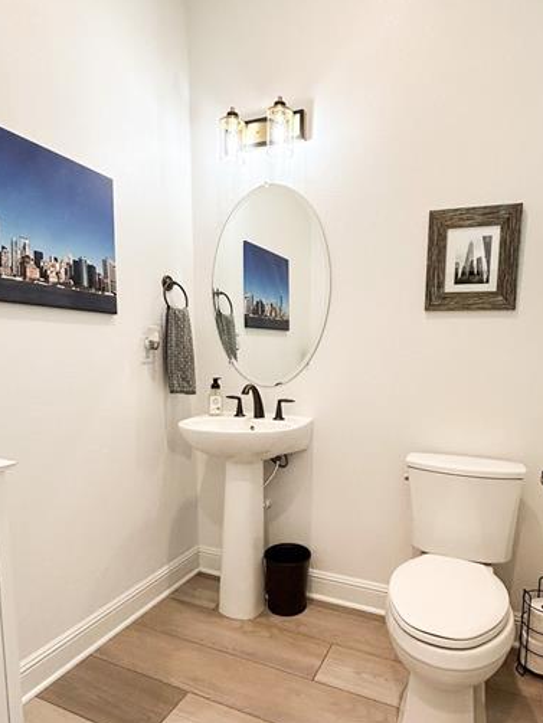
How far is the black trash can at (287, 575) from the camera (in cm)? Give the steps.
Opposite edges: (287, 542), (287, 617)
True span ≈ 33.6 cm
Span in the image = 617 - 542 = 75 px
Focal length ≈ 460 px
Distance = focal length × true span / span in the image = 460 × 33.6 / 75 = 206.1 cm
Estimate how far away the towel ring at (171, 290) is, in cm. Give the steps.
Opposite edges: (169, 275), (169, 306)
True span ≈ 14.5 cm
Span in the image = 306 - 275 = 31 px
Distance = focal length × true span / span in the image = 460 × 14.5 / 31 = 215.2 cm
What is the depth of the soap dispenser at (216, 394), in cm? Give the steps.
Opposite edges: (215, 376), (215, 416)
True span ≈ 19.2 cm
Span in the image = 416 - 376 = 40 px
Distance = focal length × true span / span in the image = 460 × 19.2 / 40 = 220.8 cm
